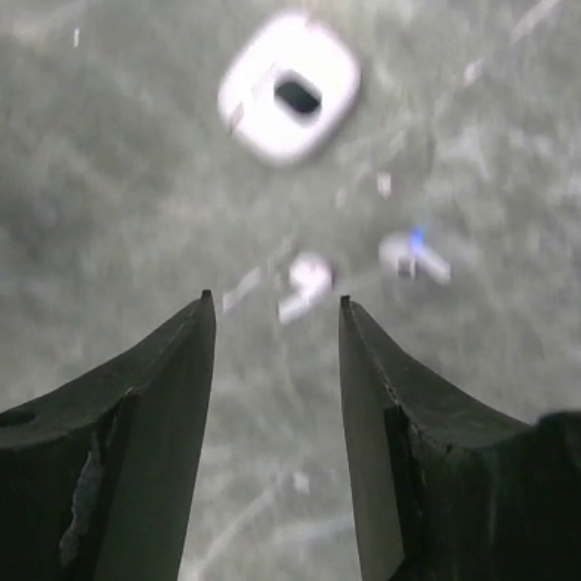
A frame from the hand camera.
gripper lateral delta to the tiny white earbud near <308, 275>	right: 0.4 inches
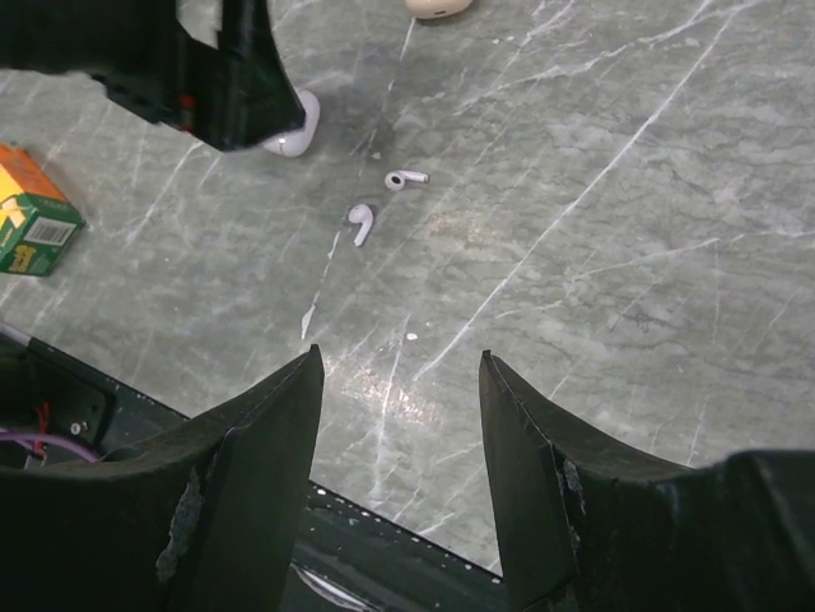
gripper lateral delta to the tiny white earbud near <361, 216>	left: 1.5 inches
